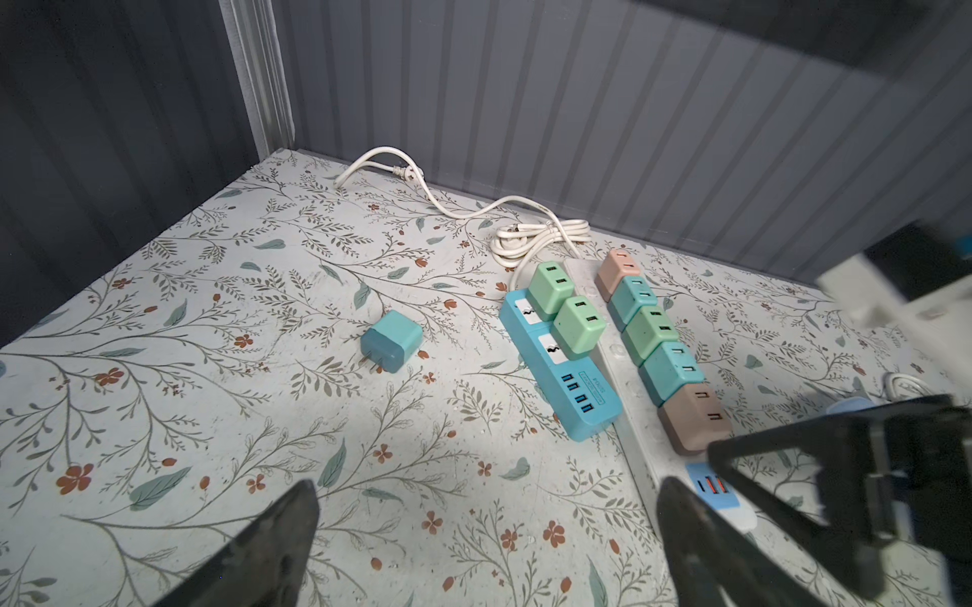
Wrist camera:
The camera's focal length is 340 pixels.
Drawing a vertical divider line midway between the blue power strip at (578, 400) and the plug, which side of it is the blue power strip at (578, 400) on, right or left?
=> right
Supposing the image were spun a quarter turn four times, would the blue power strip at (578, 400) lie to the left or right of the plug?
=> right
